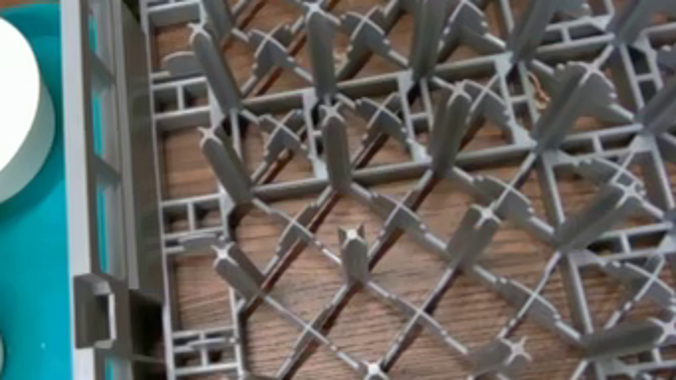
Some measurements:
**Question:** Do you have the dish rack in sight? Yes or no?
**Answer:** Yes

